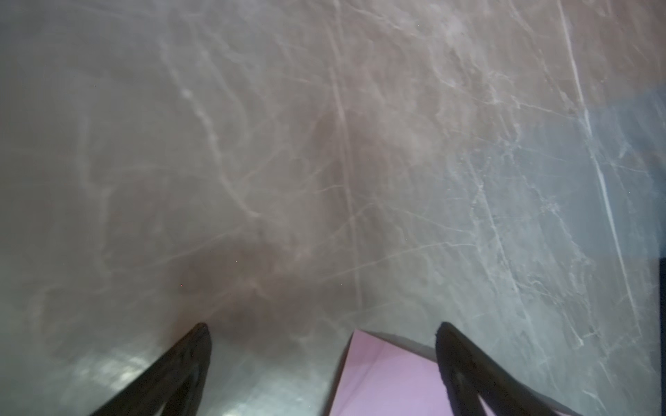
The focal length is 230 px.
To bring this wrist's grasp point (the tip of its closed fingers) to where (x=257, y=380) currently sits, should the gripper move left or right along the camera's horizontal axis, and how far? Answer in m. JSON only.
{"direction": "left", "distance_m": 0.029}

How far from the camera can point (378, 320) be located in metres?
0.120

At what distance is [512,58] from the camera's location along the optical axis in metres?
0.167

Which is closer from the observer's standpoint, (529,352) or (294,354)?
(294,354)

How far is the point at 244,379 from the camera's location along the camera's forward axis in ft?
0.330

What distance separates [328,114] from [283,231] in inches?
2.42

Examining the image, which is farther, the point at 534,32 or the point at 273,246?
the point at 534,32

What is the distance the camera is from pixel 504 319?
143mm

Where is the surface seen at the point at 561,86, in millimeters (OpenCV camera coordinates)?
(183, -85, 180)

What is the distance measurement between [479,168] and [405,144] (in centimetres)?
5.6

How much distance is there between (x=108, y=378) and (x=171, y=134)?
0.092 m

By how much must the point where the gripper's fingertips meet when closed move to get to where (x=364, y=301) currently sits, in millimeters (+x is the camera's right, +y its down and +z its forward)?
(21, -5, 25)

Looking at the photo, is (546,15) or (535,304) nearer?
(535,304)

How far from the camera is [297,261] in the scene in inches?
4.39

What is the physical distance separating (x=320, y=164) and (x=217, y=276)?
6.8cm

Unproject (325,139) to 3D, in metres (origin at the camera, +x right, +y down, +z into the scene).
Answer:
(0.001, -0.031, 0.121)

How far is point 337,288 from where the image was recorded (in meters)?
0.116

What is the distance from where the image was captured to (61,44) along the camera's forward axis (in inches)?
3.67

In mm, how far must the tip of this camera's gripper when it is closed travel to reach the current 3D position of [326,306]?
20

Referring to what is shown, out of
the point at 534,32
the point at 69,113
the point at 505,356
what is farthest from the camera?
the point at 534,32

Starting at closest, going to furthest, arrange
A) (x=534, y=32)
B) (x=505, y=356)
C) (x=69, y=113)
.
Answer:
1. (x=69, y=113)
2. (x=505, y=356)
3. (x=534, y=32)

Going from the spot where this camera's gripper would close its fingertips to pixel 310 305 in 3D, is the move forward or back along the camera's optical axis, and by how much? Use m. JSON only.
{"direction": "forward", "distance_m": 0.017}

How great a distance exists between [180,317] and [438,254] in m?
0.132

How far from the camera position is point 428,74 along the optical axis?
0.474 ft

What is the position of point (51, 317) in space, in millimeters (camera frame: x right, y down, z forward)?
(-100, 39, 85)

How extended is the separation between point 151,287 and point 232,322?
0.035 m

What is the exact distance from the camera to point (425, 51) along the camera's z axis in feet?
0.477
